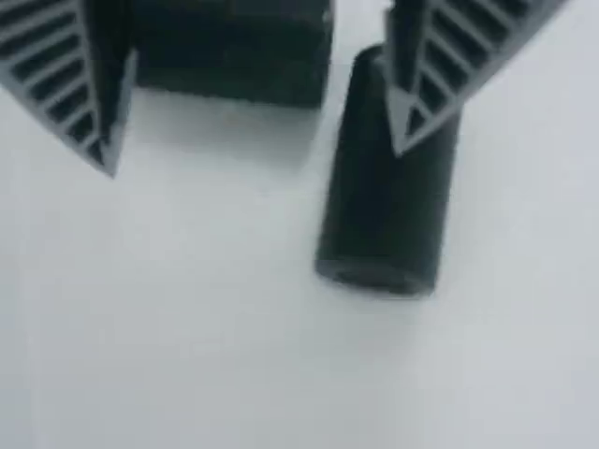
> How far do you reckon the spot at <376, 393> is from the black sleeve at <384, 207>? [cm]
8.3 centimetres.
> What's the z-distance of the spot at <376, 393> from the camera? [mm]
157 millimetres.
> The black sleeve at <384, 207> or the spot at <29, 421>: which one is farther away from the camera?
The spot at <29, 421>.
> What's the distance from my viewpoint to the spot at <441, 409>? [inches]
6.1 inches.
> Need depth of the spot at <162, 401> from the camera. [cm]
17.3 centimetres.
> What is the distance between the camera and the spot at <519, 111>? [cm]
12.7 centimetres.
